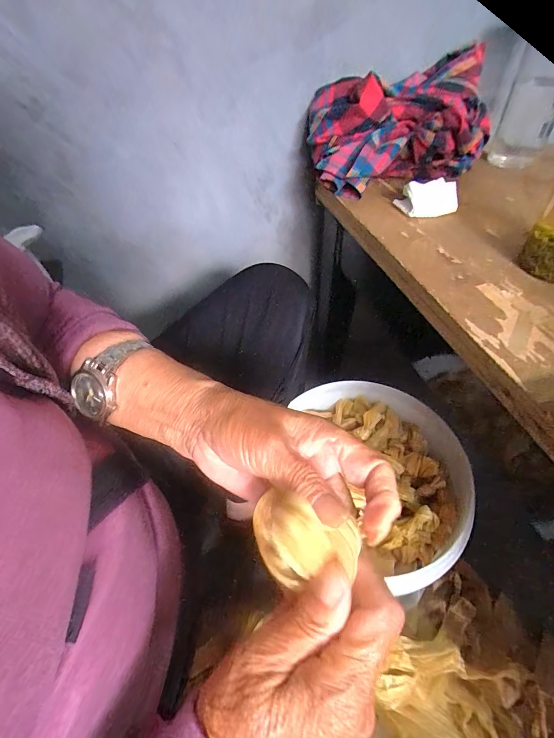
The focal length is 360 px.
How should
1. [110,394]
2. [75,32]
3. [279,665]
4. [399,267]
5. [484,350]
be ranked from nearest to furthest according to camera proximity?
[279,665]
[110,394]
[484,350]
[399,267]
[75,32]

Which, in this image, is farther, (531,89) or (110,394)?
(531,89)

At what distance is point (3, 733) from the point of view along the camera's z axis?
13.4 cm

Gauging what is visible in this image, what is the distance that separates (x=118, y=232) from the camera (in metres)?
0.61

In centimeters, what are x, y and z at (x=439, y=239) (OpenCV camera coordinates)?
(18.6, -14.8, 41.1)

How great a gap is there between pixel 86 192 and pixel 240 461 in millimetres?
561

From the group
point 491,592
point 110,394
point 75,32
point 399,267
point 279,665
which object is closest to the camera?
point 279,665

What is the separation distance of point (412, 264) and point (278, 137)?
0.33 m

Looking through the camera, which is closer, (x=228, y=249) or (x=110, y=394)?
(x=110, y=394)

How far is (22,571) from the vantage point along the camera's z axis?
151mm

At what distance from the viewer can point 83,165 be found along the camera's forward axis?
537 millimetres

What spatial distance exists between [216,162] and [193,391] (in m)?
0.48

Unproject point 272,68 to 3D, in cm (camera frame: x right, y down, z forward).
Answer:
(-0.6, -42.7, 50.9)

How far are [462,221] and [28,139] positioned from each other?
59.6 centimetres

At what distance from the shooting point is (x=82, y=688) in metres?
0.18

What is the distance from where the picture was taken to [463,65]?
480 millimetres

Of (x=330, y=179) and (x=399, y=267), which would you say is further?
(x=330, y=179)

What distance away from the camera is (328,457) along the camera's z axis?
0.697 feet

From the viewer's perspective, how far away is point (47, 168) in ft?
1.74

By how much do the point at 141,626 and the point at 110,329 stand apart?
7.92 inches

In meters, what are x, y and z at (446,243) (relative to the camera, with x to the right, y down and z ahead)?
(0.190, -0.140, 0.403)

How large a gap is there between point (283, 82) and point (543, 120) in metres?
0.37

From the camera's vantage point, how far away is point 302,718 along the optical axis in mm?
144
